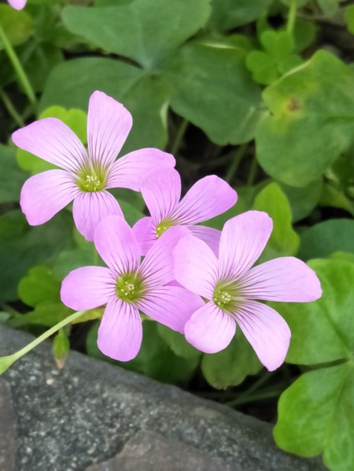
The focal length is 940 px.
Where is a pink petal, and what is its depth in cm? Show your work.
Position in the image: (282, 281)
Edge pixels: (240, 280), (319, 282)
Apparent span = √((319 − 240)² + (282 − 280)²) = 79 px
Actual span ≈ 1.4 cm
Distance = focal length × actual span ÷ apparent span = 940 × 1.4 ÷ 79 = 16.7 cm
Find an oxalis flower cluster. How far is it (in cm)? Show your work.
Position in the image: (159, 244)
Edge pixels: (17, 131), (286, 345)
Apparent span = √((286 − 17)² + (345 − 131)²) = 344 px
Actual span ≈ 5.9 cm
Distance = focal length × actual span ÷ apparent span = 940 × 5.9 ÷ 344 = 16.1 cm
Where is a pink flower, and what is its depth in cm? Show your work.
Position in the image: (241, 288)
Edge pixels: (224, 225), (274, 368)
Apparent span = √((274 − 224)² + (368 − 225)²) = 151 px
Actual span ≈ 2.6 cm
Distance = focal length × actual span ÷ apparent span = 940 × 2.6 ÷ 151 = 16.2 cm
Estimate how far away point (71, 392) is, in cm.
18.7
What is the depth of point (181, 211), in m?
0.165
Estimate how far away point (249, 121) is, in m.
0.227
